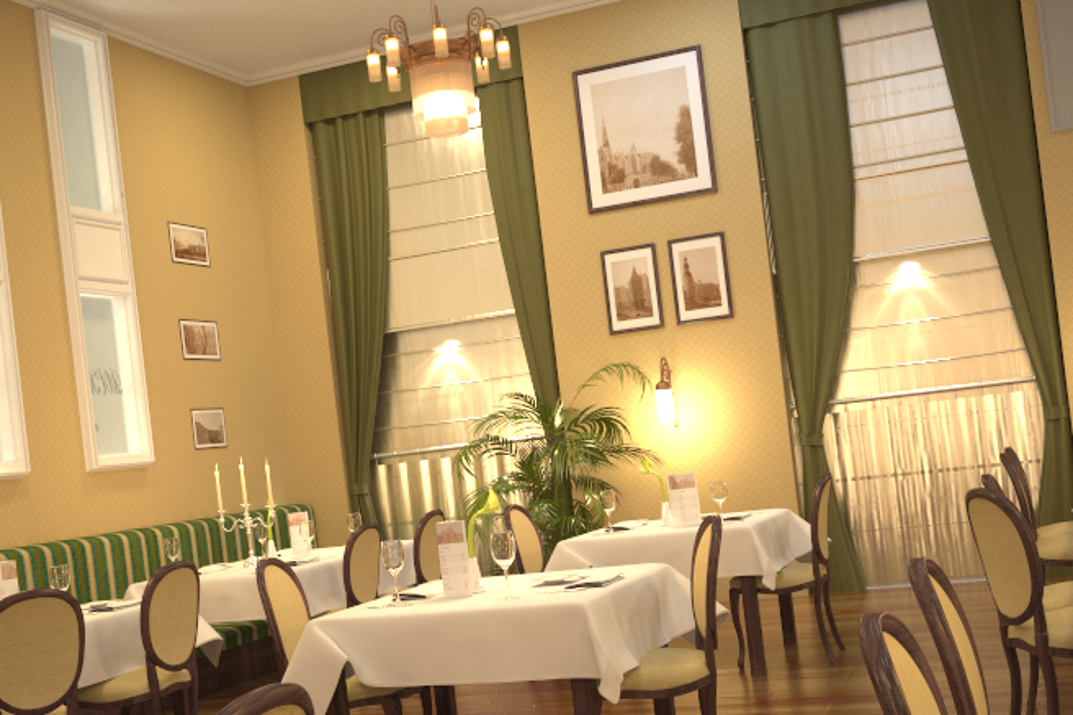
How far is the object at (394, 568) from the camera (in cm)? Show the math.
Edges: (393, 538), (393, 603)
True size: about 23.5 cm
Apparent size = 603 - 538 = 65 px
Focal length: about 1450 px
Distance from the camera = focal length * true size / apparent size = 1450 * 23.5 / 65 = 524.2 cm
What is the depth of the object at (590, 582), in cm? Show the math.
Edges: (564, 587), (624, 578)
True size: about 21.5 cm
Apparent size = sqrt((624 - 564)^2 + (587 - 578)^2) = 61 px
Distance from the camera = focal length * true size / apparent size = 1450 * 21.5 / 61 = 511.1 cm
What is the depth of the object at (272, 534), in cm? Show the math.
Edges: (269, 493), (268, 557)
True size: about 38.5 cm
Apparent size = sqrt((269 - 268)^2 + (557 - 493)^2) = 64 px
Distance from the camera = focal length * true size / apparent size = 1450 * 38.5 / 64 = 872.3 cm
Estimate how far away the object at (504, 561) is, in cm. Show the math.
Edges: (501, 529), (508, 596)
True size: about 23.0 cm
Apparent size = sqrt((508 - 501)^2 + (596 - 529)^2) = 67 px
Distance from the camera = focal length * true size / apparent size = 1450 * 23.0 / 67 = 497.8 cm
